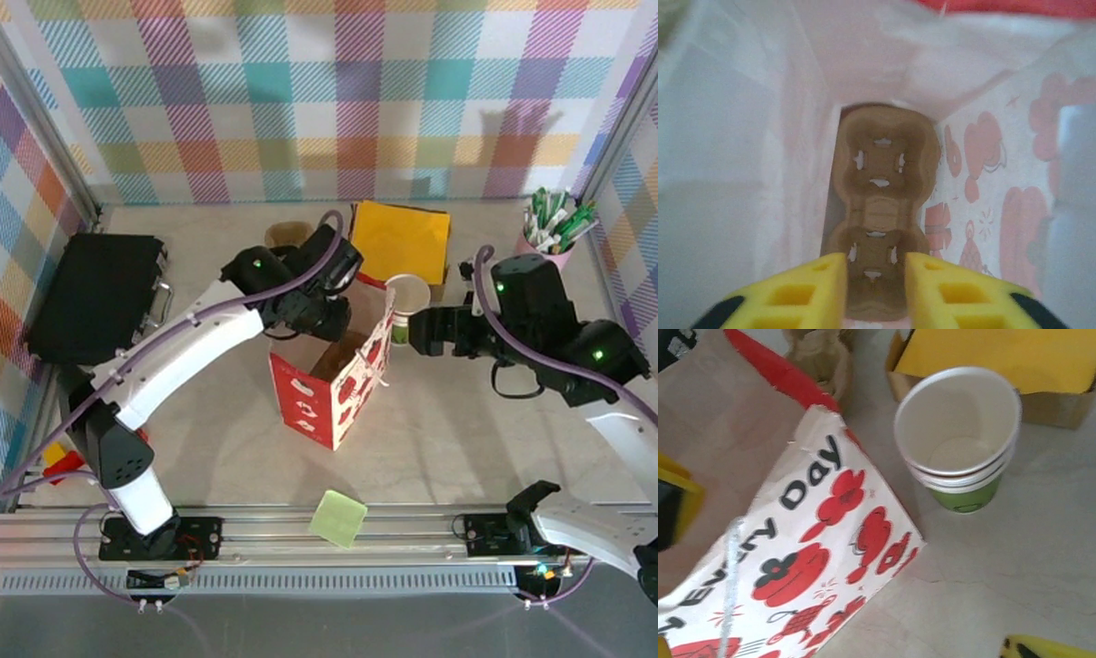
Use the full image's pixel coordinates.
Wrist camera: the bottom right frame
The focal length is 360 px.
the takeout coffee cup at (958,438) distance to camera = 13.4 inches
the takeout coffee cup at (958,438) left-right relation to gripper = right
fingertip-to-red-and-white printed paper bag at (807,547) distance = 4.8 inches
